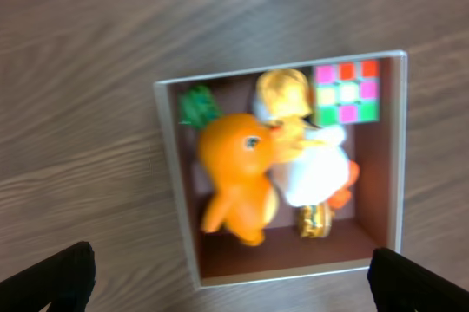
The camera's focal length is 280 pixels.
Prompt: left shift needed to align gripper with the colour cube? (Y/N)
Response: N

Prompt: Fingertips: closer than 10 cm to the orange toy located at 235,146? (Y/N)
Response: N

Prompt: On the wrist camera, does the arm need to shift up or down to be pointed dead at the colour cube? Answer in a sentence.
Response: Aiming the end effector at the colour cube requires, in the camera image, a move up.

